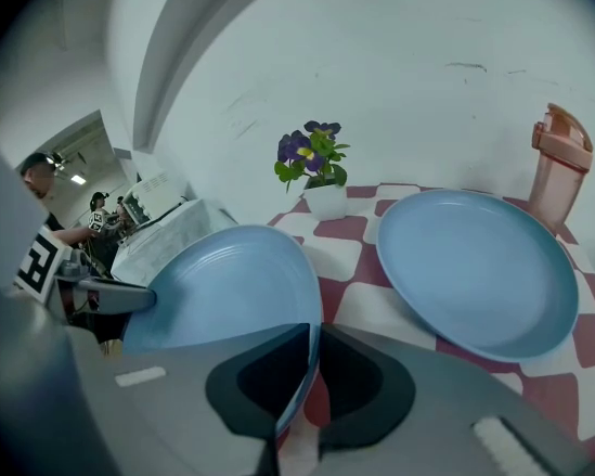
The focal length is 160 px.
What's the extra depth of the spot at pixel (349, 227) beyond the spot at pixel (269, 252)? Roughly is fine. Use a full sentence.

In this image, the spot at pixel (349, 227) is behind the spot at pixel (269, 252) by roughly 6 cm.

Find the distance between the spot at pixel (254, 208) and the camera. Roughly is fine. Use a full sentence.

The spot at pixel (254, 208) has a depth from the camera of 75 cm.

Please determine how far apart the spot at pixel (254, 208) and the spot at pixel (410, 155) are. Roughly is fine. Use a full sentence.

A straight line from the spot at pixel (254, 208) to the spot at pixel (410, 155) would be 64 cm long.

Depth estimate for the spot at pixel (410, 155), please. Roughly is fine. Use a full sentence.

The camera sees the spot at pixel (410, 155) at a depth of 28 cm.

Which is nearest the camera out of the spot at pixel (396, 298) and the spot at pixel (266, 274)? Use a full sentence.

Between the spot at pixel (396, 298) and the spot at pixel (266, 274), the one that comes first in depth is the spot at pixel (396, 298).

How far is the spot at pixel (396, 298) from the spot at pixel (349, 227)? Roughly is fine. Use a full sentence.

As the crow flies, the spot at pixel (396, 298) to the spot at pixel (349, 227) is 14 cm.

The spot at pixel (266, 274) from the spot at pixel (363, 226), distance? Roughly is fine. Use a full sentence.

Going straight from the spot at pixel (266, 274) to the spot at pixel (363, 226) covers 16 cm.

Estimate the distance between the camera and the spot at pixel (363, 226). Roughly is fine. Use a full sentence.

The range from the camera to the spot at pixel (363, 226) is 24 cm.

